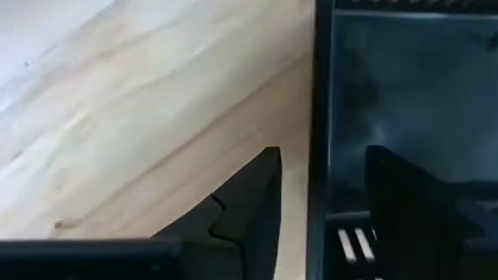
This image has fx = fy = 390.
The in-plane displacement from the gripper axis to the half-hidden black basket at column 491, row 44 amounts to 7.0 cm to the right and 2.3 cm up.
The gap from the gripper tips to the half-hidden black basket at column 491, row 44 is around 9.1 cm.
